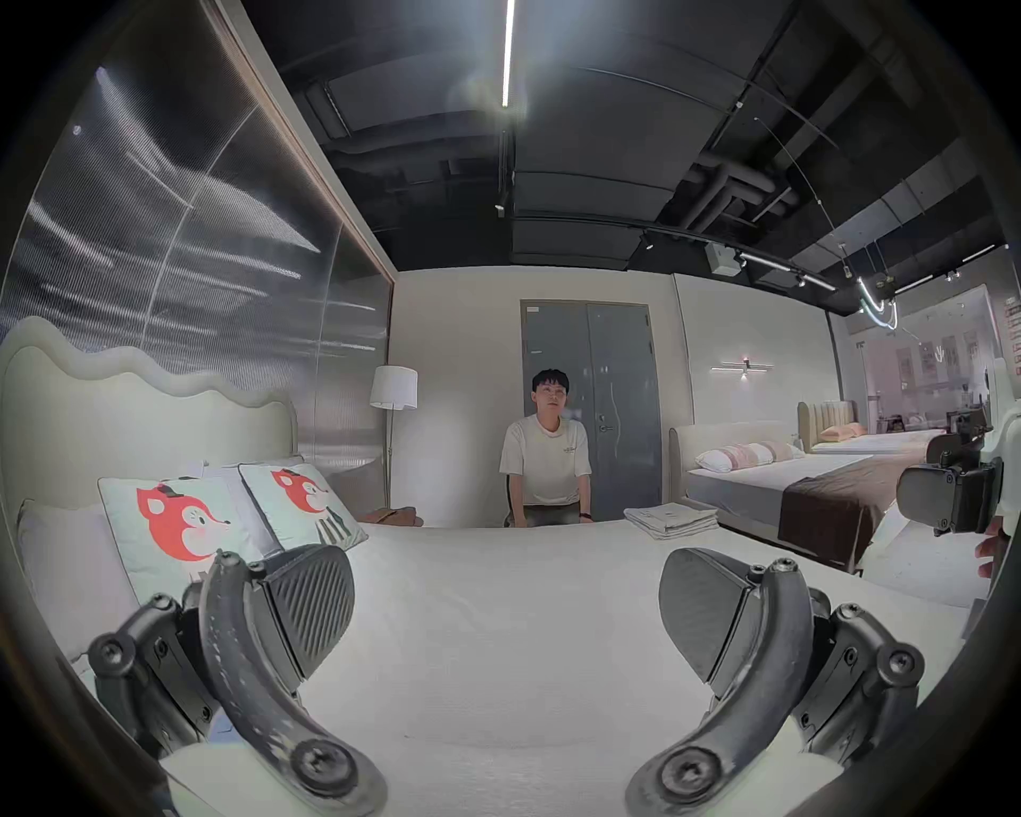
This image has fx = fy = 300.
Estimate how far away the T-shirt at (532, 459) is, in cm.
152.4
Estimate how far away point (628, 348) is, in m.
3.00
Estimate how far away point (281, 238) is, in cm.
116.0
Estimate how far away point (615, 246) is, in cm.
266.4
